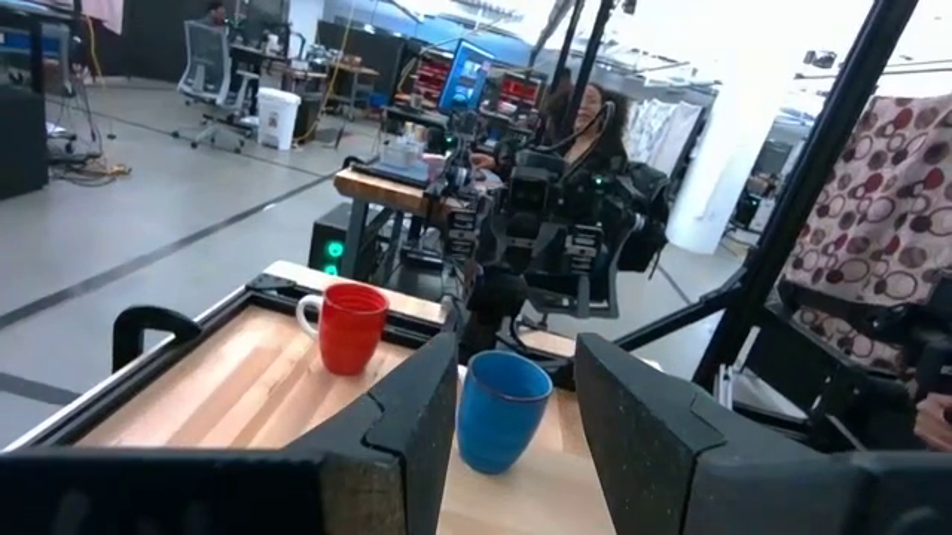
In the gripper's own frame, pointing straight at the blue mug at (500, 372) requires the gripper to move down.
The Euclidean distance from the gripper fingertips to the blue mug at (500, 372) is 16.4 in.
